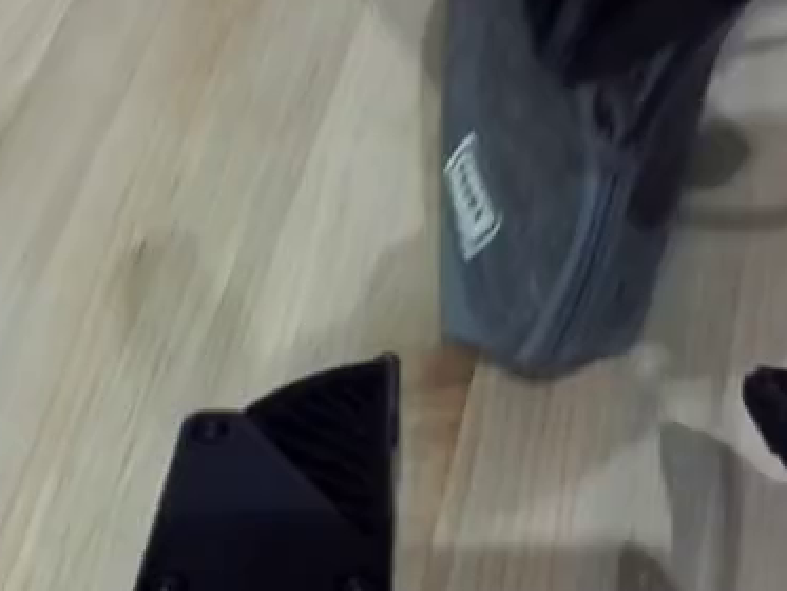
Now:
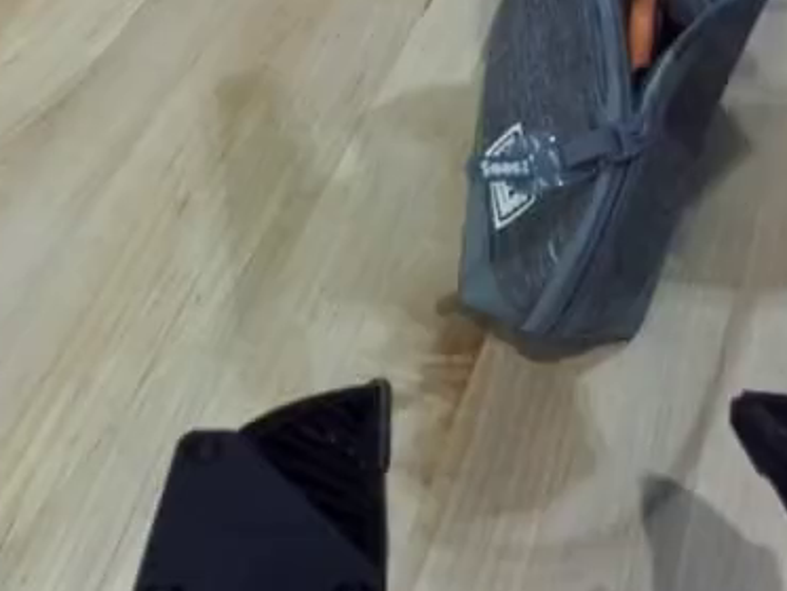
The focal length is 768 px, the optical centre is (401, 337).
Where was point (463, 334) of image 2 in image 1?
[450, 369]
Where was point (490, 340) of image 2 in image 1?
[479, 375]
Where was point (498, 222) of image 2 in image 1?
[469, 250]
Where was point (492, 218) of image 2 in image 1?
[462, 246]
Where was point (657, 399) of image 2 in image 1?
[666, 414]
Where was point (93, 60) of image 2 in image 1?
[21, 91]
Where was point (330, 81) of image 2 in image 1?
[279, 84]
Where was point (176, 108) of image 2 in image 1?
[117, 138]
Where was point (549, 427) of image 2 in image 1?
[554, 458]
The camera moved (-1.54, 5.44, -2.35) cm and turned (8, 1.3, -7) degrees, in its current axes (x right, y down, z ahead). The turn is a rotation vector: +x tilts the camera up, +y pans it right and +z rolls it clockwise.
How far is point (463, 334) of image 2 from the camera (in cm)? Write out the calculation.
Match in image 1: (450, 369)
Lens distortion: small
With the camera's turn undone = (450, 369) rotated by (-8, -1.3, 7) degrees = (422, 482)
Parallax in y = 482 - 334 = 148 px
Pixels from centre = 482 - 337 = 145 px
Depth = (focal length * move down - pixels from centre * move ahead) / parallax = (768 * 5.44 - 145 * (-2.35)) / 148 = (4177.92 - (-340.75)) / 148 = 4518.67 / 148 = 30.5 cm
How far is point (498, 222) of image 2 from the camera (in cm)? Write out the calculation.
Match in image 1: (469, 250)
Lens distortion: small
With the camera's turn undone = (469, 250) rotated by (-8, -1.3, 7) degrees = (455, 365)
Parallax in y = 365 - 222 = 143 px
Pixels from centre = 365 - 337 = 28 px
Depth = (focal length * move down - pixels from centre * move ahead) / parallax = (768 * 5.44 - 28 * (-2.35)) / 143 = (4177.92 - (-65.8)) / 143 = 4243.72 / 143 = 29.7 cm
